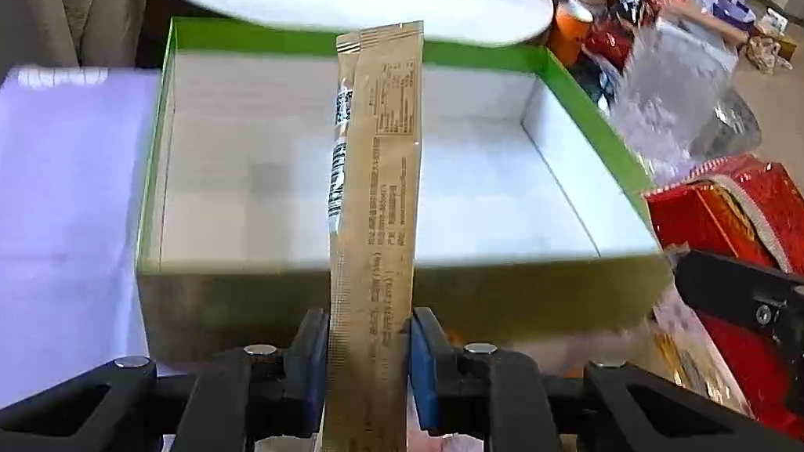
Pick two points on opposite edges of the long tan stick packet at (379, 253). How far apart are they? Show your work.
Physical size ≈ 1.9 cm
Edge pixels: (330, 251), (414, 256)
Size in pixels = √((414 - 330)² + (256 - 251)²) = 84 px
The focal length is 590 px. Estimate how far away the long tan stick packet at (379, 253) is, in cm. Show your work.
Depth = focal length · physical size / size in pixels = 590 · 1.9 / 84 = 13.3 cm
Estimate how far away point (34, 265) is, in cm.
27.0
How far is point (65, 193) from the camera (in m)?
0.31
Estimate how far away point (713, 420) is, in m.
0.07
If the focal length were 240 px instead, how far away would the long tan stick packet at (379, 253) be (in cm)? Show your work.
Depth = focal length · physical size / size in pixels = 240 · 1.9 / 84 = 5.4 cm
